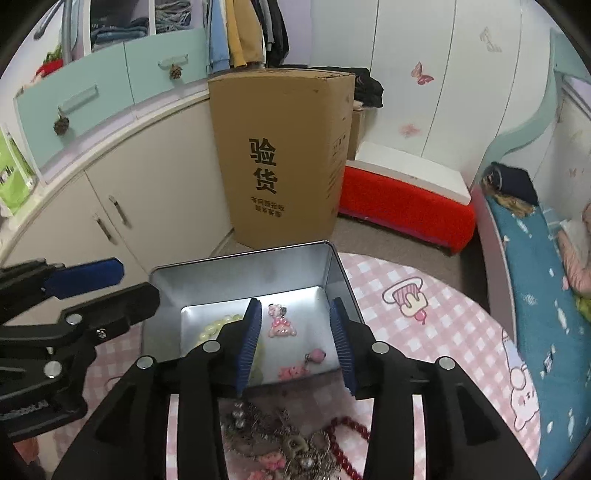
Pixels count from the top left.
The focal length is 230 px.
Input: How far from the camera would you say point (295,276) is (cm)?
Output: It's roughly 19.8 centimeters from the lens.
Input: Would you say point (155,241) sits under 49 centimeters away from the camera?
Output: No
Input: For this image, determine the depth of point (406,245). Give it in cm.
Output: It's about 119.2 centimeters away.
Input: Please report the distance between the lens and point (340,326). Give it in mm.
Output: Close to 94 millimeters.
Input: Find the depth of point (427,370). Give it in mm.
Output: The camera is 64 millimeters from point (427,370).
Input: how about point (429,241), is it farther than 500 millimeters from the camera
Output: Yes
